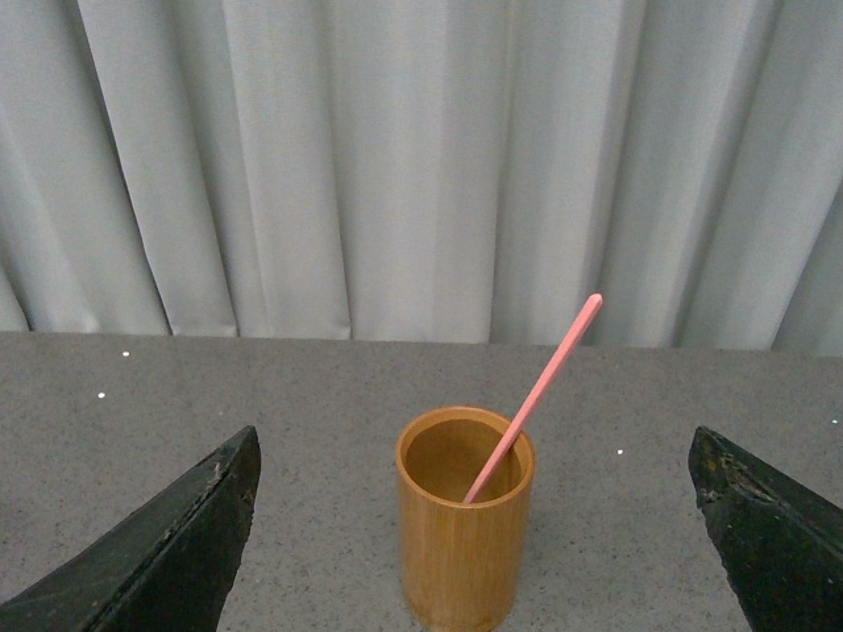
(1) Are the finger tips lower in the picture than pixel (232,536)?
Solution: no
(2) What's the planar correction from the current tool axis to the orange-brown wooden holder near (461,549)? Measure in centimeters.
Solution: right by 1.4, then down by 18.8
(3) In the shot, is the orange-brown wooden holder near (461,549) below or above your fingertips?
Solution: below
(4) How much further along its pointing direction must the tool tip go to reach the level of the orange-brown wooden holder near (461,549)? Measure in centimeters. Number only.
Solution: 11.5
